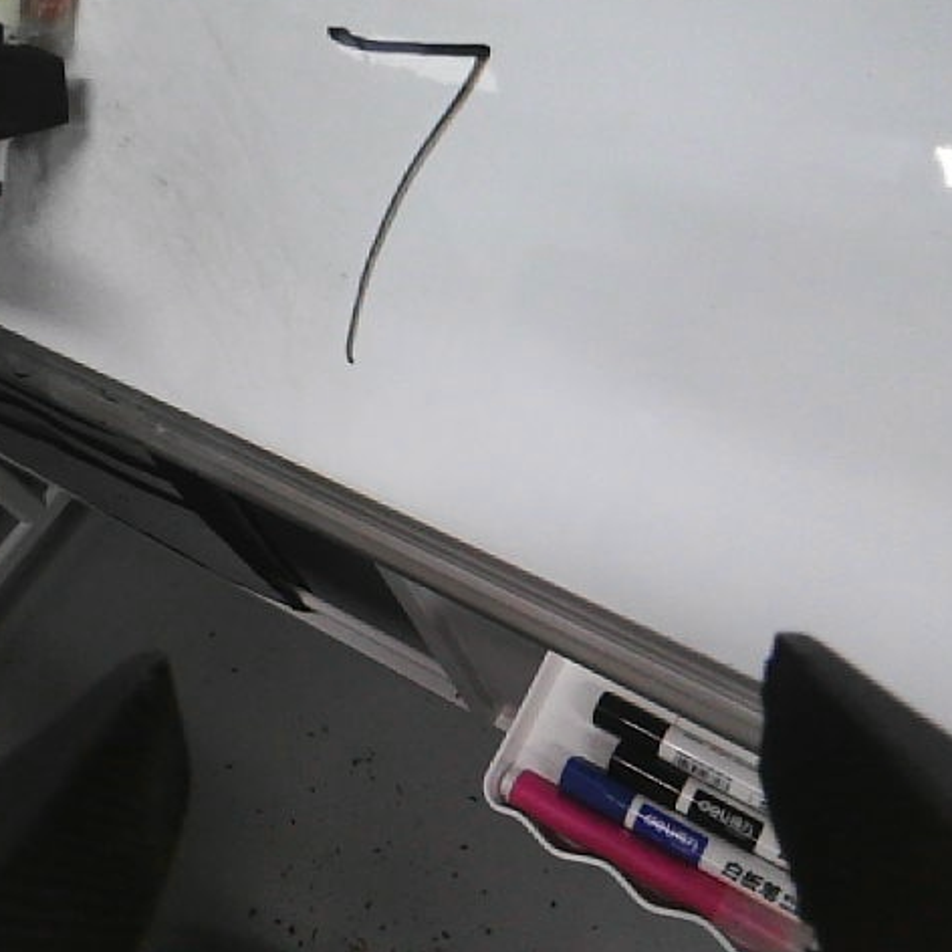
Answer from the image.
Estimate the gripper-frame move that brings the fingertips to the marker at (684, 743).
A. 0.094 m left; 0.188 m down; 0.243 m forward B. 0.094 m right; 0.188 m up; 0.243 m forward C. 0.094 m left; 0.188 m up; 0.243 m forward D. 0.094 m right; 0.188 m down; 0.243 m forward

D.

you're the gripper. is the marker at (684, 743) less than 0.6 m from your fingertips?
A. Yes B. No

A.

